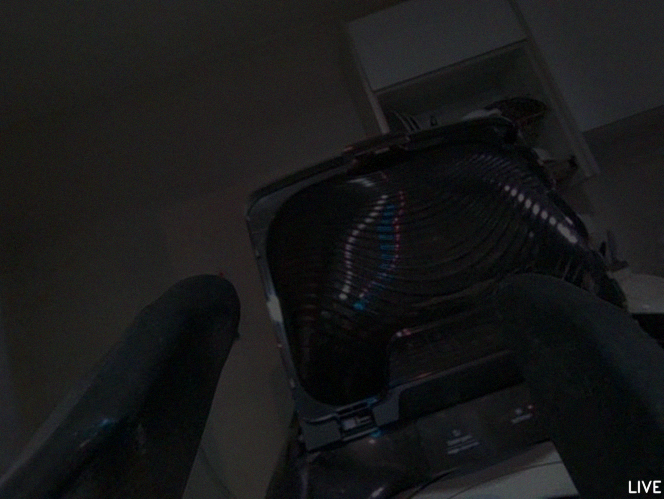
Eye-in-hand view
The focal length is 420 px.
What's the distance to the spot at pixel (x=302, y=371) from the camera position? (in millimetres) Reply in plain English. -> The spot at pixel (x=302, y=371) sits about 571 mm away.
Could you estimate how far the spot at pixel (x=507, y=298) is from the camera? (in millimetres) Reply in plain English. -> About 98 mm from the camera.
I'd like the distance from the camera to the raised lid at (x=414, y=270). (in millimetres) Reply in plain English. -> The depth is 595 mm.
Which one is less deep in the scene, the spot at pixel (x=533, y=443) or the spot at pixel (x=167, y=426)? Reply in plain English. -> The spot at pixel (x=167, y=426) is closer.
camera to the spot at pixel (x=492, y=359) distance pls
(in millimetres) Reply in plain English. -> I'd say 579 mm.
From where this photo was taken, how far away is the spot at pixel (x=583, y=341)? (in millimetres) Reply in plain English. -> Roughly 71 mm.
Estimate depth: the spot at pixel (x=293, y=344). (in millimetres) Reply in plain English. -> Its depth is about 583 mm.
